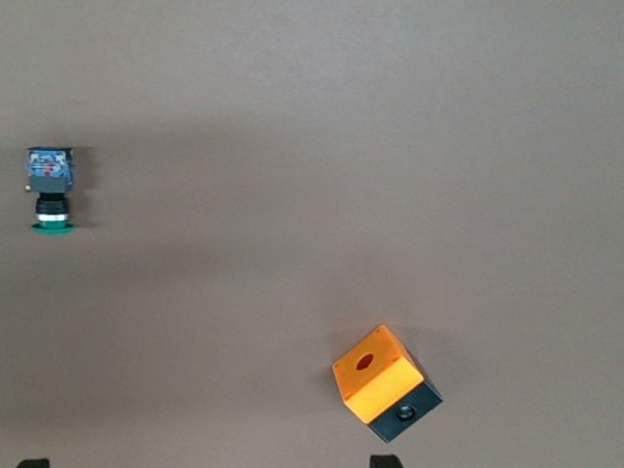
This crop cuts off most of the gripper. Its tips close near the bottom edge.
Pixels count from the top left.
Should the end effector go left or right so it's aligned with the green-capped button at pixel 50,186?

left

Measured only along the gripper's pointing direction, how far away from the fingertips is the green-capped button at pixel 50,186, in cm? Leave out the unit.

33.3

